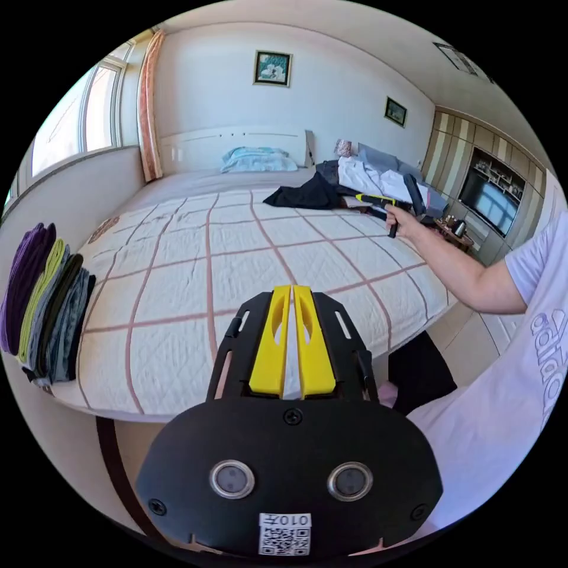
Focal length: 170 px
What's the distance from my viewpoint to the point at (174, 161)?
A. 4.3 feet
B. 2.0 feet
A

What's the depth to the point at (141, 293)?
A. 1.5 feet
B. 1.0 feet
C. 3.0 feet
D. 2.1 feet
B

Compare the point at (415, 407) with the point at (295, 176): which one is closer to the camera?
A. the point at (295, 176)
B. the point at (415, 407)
B

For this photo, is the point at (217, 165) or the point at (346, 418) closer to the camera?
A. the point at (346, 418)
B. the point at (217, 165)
A

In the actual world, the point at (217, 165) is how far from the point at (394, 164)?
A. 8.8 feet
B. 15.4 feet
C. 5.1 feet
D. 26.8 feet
A

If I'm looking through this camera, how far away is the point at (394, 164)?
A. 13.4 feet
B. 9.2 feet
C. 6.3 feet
C

